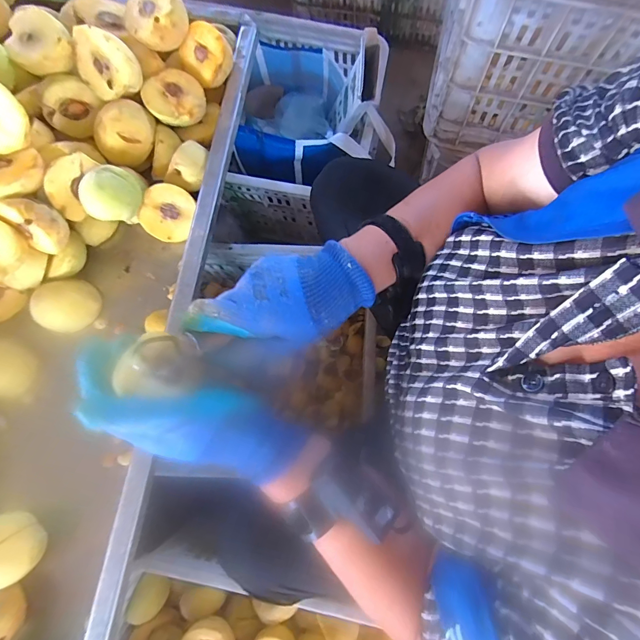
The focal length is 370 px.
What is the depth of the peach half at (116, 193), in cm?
43.6
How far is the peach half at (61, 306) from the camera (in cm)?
46.2
